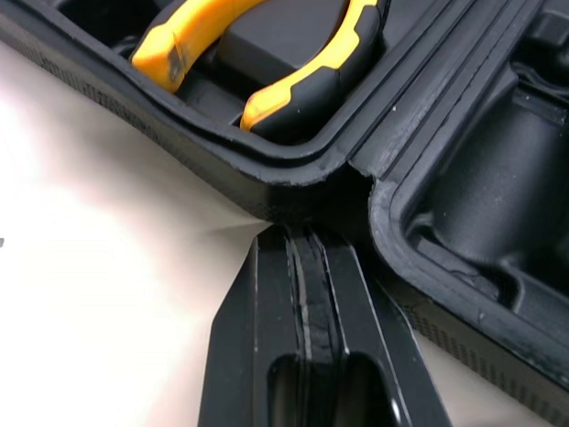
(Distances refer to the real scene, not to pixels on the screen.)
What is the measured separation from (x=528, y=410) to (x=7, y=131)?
157 millimetres

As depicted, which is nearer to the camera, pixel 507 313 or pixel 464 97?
pixel 507 313

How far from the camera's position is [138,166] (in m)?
0.105

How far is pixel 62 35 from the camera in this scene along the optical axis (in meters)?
0.081

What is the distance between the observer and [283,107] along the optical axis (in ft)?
0.262

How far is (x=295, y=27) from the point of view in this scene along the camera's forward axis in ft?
0.323

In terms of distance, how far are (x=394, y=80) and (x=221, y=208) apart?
0.182ft

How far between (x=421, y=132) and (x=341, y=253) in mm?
34

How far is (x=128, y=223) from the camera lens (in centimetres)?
9.9

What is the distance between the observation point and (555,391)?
6.1cm

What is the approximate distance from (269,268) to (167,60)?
0.057 m

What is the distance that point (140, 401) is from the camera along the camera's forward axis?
82mm

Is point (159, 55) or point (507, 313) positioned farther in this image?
point (159, 55)

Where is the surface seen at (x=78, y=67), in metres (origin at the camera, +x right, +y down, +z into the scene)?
(-0.047, -0.034, 0.082)

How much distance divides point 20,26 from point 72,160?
3.5cm

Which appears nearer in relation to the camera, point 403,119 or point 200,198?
point 403,119

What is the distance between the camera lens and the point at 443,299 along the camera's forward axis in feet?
0.203

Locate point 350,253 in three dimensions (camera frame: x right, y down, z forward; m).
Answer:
(0.013, 0.008, 0.070)

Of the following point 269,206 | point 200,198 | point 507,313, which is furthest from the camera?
point 200,198

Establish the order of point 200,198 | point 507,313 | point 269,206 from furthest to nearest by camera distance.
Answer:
point 200,198 → point 269,206 → point 507,313

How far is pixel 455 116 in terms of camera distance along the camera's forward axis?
84 millimetres

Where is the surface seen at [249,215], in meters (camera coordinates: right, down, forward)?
(-0.010, 0.001, 0.100)

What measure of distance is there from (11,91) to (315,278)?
11.5cm
